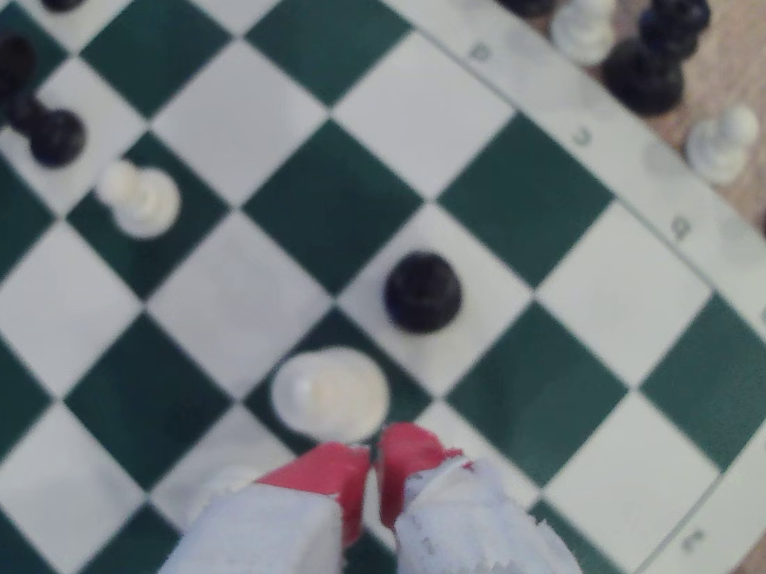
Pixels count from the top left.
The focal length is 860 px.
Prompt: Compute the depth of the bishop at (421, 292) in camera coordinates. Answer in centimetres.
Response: 19.8

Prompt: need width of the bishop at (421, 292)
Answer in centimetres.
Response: 1.9

